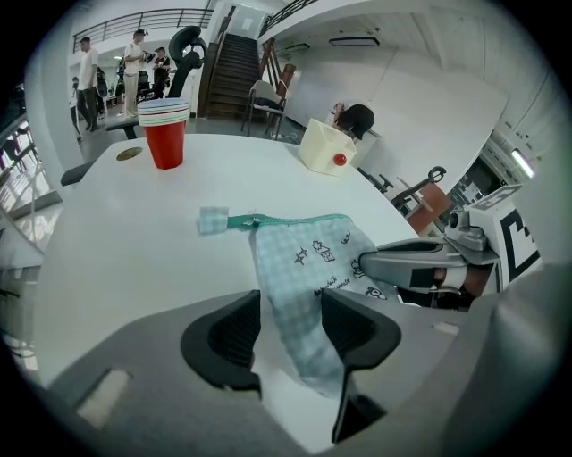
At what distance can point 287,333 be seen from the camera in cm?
9.2

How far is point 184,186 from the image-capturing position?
15.6 cm

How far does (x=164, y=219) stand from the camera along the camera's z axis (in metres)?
0.118

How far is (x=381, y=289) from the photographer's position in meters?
0.123

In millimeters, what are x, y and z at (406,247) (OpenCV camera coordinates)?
(142, 29, 130)

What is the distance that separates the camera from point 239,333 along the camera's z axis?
0.236 ft

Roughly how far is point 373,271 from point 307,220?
101 millimetres

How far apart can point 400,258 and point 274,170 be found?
9.79 inches

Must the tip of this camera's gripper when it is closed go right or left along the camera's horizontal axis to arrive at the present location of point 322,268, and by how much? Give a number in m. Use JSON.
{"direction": "right", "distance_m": 0.027}

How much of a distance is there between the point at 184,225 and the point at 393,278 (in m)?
0.214

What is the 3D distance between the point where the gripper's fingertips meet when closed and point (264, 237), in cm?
5.9

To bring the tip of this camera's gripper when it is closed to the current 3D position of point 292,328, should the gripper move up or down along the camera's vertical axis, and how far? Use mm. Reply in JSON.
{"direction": "down", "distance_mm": 33}

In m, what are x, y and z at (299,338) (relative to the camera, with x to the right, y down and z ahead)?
(0.010, 0.093, 0.089)

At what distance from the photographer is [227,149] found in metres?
0.257

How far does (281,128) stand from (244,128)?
1113 mm

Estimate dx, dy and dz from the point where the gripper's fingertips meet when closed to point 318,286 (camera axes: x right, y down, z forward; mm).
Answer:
(21, 6, 7)

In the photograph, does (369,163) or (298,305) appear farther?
(369,163)

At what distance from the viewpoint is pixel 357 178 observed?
1.434 feet

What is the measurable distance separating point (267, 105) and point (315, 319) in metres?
2.215

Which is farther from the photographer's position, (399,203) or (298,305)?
(399,203)

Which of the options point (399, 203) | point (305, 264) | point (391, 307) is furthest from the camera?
point (399, 203)

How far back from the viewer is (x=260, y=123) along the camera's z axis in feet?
7.937

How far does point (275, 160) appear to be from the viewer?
29.3 centimetres

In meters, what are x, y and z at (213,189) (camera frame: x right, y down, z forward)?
(-0.104, -0.047, 0.170)

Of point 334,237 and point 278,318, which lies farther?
point 334,237

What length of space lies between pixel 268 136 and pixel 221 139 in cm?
207.9

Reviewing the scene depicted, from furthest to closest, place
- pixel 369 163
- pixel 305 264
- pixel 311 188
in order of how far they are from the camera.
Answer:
pixel 369 163, pixel 311 188, pixel 305 264
